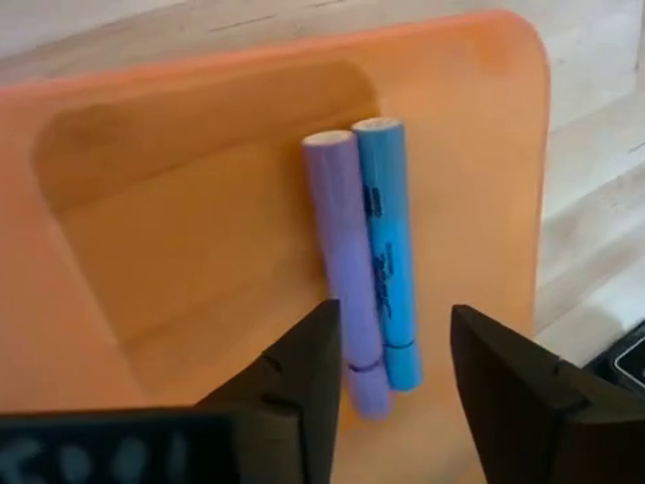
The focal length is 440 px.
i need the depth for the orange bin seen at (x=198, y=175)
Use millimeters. It's about 139 mm away.
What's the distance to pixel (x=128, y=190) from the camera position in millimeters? 133 mm or so.
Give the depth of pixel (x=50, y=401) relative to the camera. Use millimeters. 146 mm or so.
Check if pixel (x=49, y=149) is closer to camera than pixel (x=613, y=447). No.
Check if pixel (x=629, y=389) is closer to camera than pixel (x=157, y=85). No.
